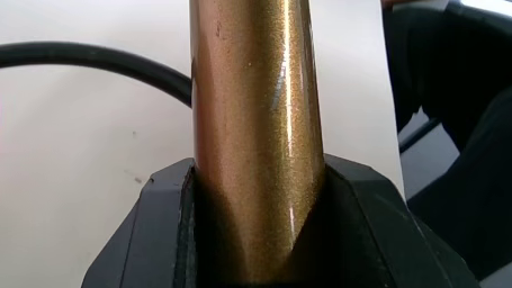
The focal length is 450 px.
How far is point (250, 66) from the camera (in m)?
0.084
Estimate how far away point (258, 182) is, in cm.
7.9
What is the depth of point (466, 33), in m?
0.834
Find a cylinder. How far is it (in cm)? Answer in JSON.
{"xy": [257, 126], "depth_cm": 8.1}
